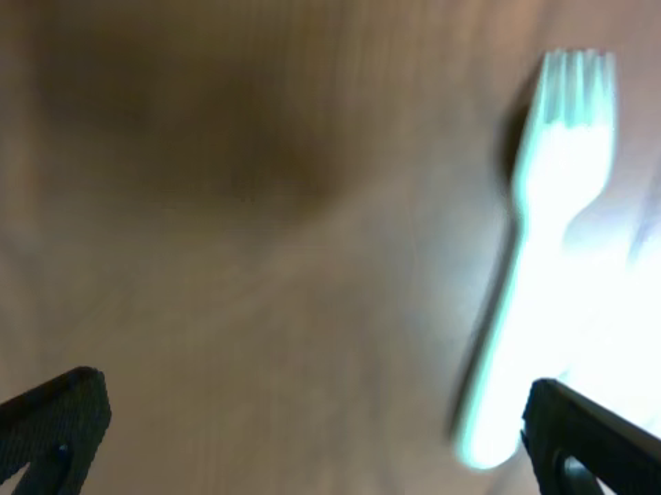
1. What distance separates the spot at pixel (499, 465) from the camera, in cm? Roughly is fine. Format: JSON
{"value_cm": 19}
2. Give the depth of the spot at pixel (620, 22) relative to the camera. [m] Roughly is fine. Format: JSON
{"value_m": 0.14}
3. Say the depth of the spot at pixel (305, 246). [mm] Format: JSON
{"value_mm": 171}
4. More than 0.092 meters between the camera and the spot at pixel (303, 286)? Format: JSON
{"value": true}
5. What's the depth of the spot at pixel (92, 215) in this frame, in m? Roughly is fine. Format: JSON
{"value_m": 0.18}
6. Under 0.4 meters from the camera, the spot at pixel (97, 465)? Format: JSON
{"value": true}
